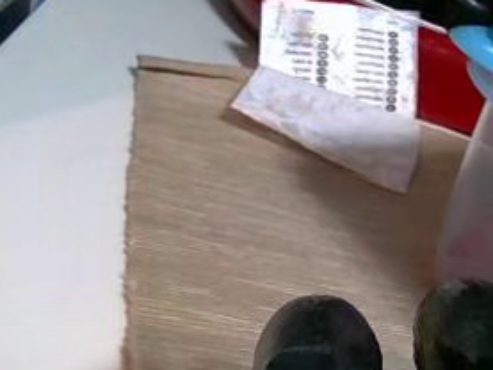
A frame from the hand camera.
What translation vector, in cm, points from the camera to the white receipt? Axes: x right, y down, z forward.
(1.0, -8.8, 31.6)
